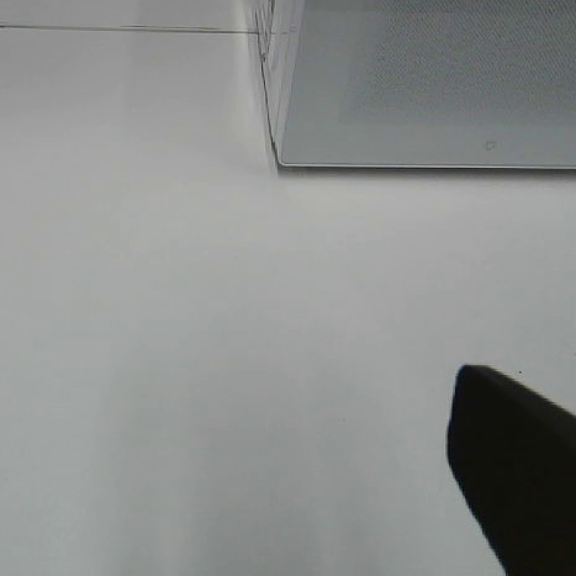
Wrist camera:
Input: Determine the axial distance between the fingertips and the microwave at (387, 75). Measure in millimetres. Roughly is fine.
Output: 385 millimeters
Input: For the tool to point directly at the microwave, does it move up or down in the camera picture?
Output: up
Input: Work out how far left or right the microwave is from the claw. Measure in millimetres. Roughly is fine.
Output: 146 millimeters to the right
